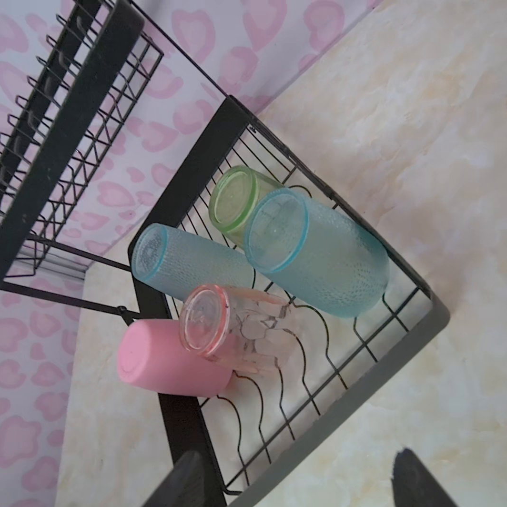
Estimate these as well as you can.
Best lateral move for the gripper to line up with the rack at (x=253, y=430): left.
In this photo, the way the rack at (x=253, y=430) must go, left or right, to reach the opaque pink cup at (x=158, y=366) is left.
